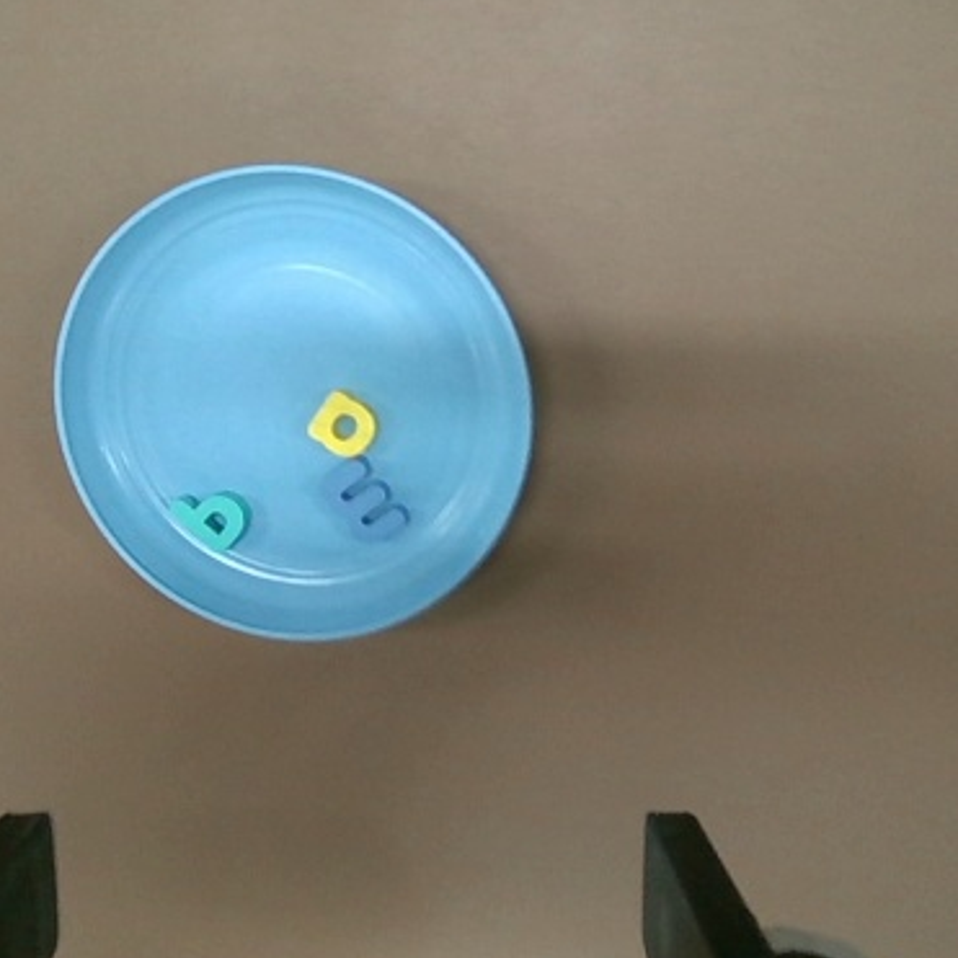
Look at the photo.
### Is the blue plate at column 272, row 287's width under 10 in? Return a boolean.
True

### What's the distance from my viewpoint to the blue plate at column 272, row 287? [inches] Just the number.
16.3

